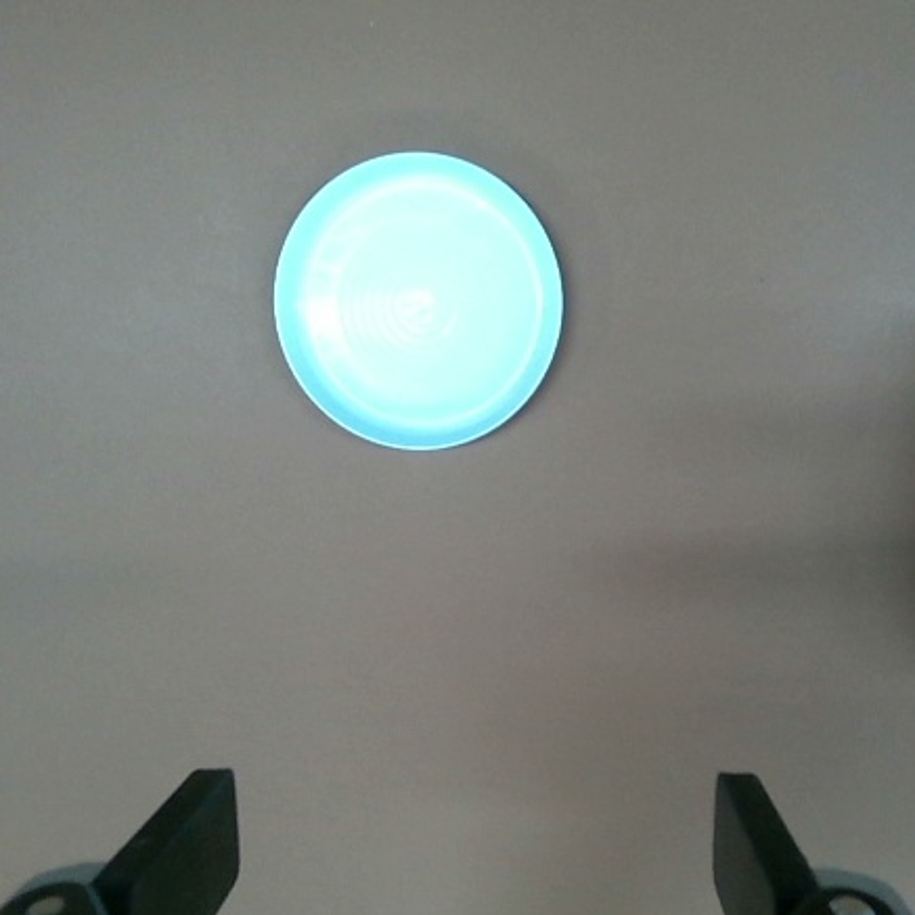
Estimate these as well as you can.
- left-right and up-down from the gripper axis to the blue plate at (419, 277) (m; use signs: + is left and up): (+0.059, +0.181)
